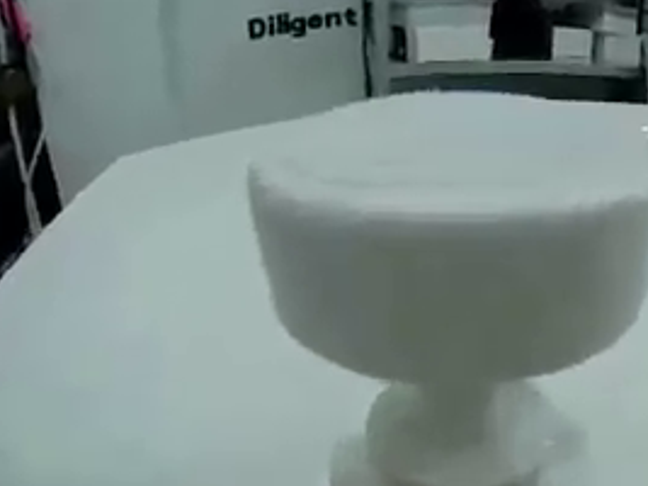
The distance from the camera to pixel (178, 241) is 22 inches.
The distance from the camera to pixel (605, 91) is 96 inches.
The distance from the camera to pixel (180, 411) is 12 inches.
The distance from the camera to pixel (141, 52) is 89 inches.
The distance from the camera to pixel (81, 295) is 19 inches.
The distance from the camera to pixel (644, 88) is 81 inches.
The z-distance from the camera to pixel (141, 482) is 10 inches.
